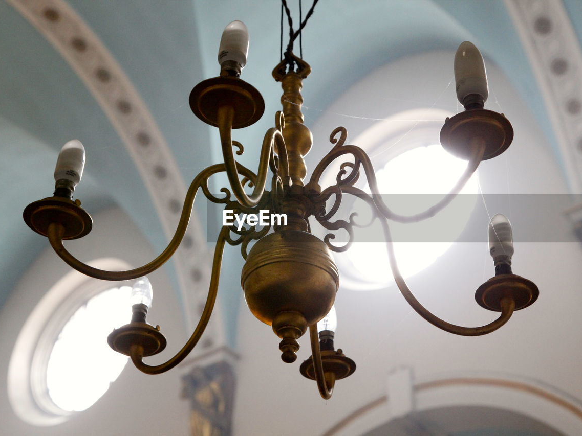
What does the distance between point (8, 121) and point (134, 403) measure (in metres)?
2.85

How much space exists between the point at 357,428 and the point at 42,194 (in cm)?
468

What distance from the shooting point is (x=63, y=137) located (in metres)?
6.28

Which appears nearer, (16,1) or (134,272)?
(134,272)

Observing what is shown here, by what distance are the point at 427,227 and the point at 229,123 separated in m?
3.68

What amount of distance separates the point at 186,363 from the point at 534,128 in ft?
10.6

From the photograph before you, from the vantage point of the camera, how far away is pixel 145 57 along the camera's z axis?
562 cm

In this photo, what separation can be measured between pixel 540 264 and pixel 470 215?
72 centimetres

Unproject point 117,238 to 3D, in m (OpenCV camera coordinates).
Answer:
(-1.83, 0.22, 7.36)

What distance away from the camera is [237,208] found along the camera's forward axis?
2258mm

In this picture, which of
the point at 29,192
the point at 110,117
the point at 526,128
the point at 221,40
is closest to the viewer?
the point at 221,40

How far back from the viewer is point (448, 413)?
14.4ft

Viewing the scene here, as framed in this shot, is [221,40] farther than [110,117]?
No

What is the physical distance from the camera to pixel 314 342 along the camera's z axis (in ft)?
7.53

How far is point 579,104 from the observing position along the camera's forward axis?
440 cm

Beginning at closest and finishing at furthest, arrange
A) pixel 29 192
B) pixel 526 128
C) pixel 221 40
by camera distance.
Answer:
1. pixel 221 40
2. pixel 526 128
3. pixel 29 192

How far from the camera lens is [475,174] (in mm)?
5004

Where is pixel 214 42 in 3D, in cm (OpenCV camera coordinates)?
(-60, -138, 542)

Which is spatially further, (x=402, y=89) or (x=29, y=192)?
(x=29, y=192)

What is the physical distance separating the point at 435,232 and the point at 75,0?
332cm

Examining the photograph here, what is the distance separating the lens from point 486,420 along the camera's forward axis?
437 centimetres

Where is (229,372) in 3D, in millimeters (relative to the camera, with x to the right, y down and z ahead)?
(-481, 1211, 5429)

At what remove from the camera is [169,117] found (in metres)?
5.76
